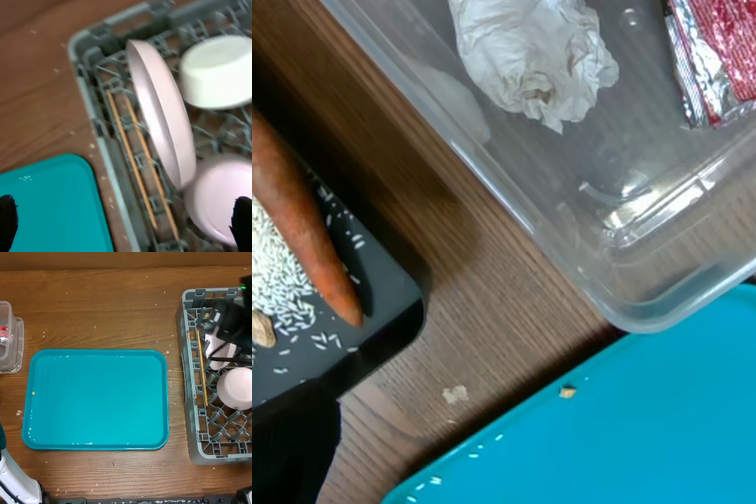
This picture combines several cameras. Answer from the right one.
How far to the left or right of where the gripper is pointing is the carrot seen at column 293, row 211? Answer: That's 14.1 cm to the left.
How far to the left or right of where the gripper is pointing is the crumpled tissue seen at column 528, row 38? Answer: That's 1.9 cm to the left.
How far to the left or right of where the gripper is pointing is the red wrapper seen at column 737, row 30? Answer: That's 7.4 cm to the right.
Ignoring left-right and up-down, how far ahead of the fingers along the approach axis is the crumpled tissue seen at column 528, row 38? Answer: 15.7 cm more.
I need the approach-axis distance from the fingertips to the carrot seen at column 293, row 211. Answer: 15.5 cm in the pointing direction.
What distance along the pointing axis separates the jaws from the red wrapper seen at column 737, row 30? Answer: Roughly 16.6 cm.
